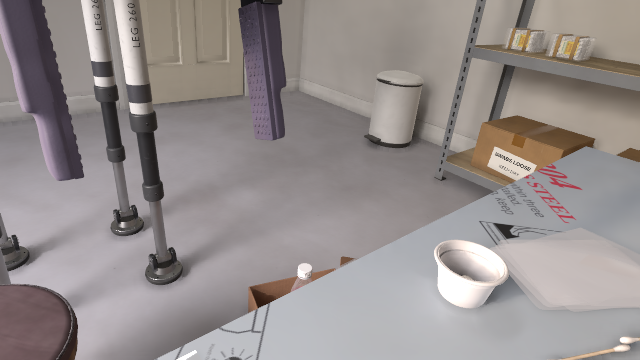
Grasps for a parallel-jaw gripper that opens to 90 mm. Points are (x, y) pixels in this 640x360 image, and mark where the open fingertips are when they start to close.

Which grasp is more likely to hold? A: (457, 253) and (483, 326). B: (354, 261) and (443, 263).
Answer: A

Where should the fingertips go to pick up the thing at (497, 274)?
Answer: [[415, 267], [515, 304]]

